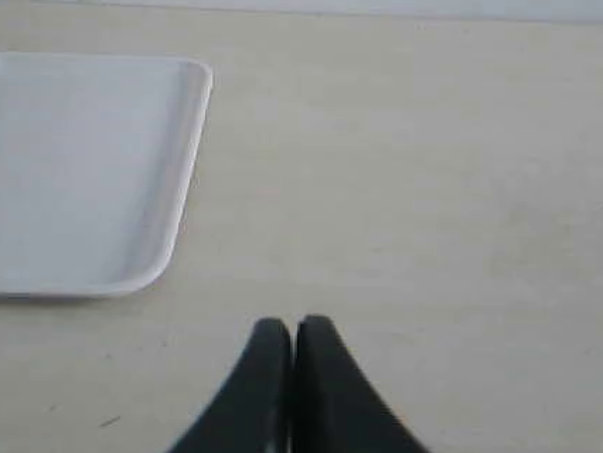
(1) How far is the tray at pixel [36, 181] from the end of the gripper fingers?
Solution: The fingertips are 36.3 cm from the tray.
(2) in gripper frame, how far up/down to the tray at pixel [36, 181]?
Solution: Move the gripper 8.2 cm down.
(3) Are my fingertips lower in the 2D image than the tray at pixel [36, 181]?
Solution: Yes.
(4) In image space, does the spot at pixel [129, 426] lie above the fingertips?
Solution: No.
